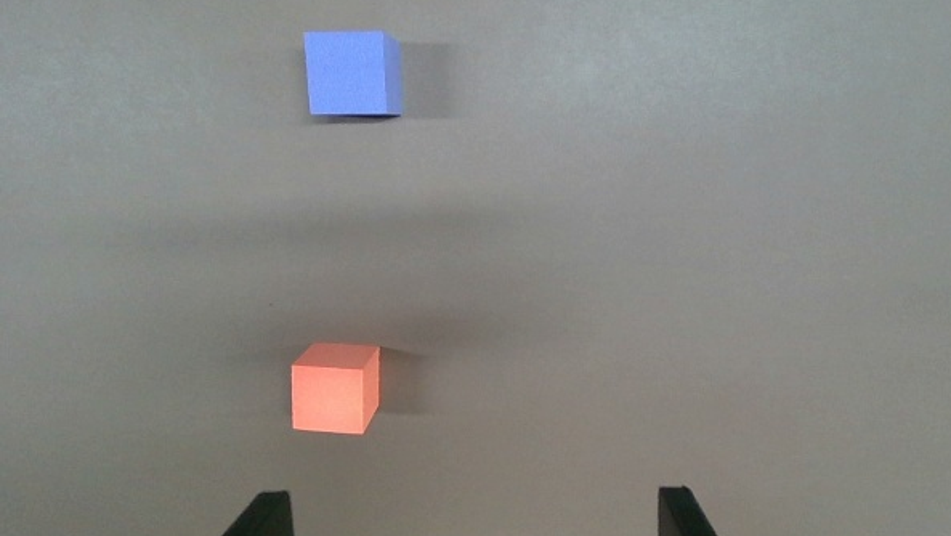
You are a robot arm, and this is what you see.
- Teleop check: in the wrist view, should I jog up or down to line up with the purple block at (350, 73), and how far? Give it in cm. No need to be exact. Digits only. Count down as positive.
= -17
- If the gripper moves 22 cm in the direction it points, is it still short of the purple block at (350, 73), or not? True or false?
= true
- Measure the sideways offset of the orange block at (335, 390) from the jaws. Give it in cm. No need to be exact. Digits only. Count right as positive.
= -14
